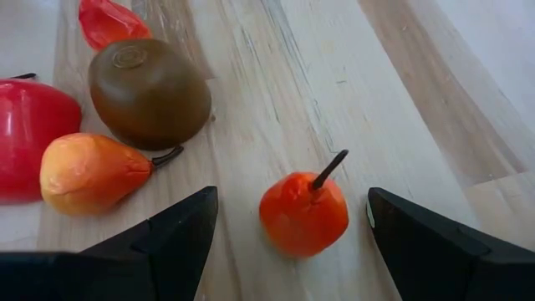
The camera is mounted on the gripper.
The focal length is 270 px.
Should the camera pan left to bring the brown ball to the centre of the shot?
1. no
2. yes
2

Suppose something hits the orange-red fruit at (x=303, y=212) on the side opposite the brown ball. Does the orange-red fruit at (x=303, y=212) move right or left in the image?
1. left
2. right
1

